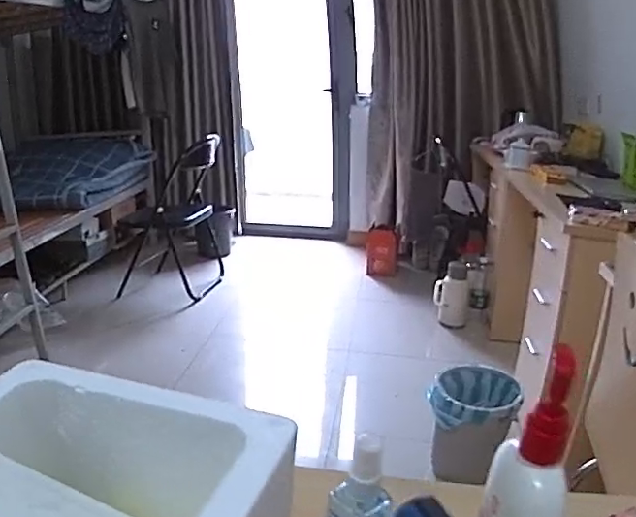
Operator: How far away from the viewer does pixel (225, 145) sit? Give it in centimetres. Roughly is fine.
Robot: about 371 cm
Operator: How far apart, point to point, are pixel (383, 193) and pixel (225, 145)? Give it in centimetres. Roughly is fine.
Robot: about 103 cm
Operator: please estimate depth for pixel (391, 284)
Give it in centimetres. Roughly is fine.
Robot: about 317 cm
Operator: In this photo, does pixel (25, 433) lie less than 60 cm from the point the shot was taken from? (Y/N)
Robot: Y
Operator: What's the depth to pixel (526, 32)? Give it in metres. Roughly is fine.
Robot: about 3.22 m
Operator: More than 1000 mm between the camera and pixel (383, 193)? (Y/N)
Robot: Y
